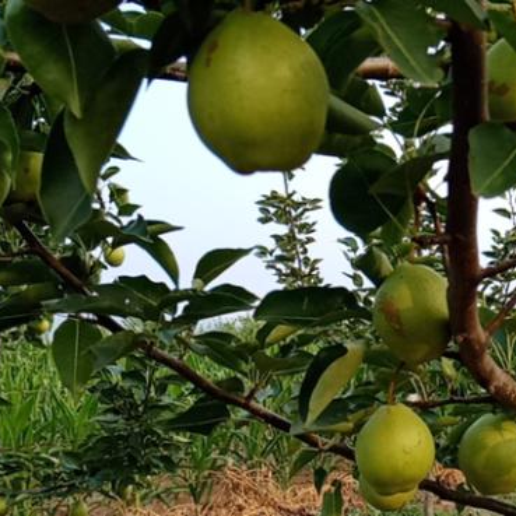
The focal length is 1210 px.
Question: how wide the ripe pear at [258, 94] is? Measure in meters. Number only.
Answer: 0.069

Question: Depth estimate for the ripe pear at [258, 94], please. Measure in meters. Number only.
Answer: 0.590

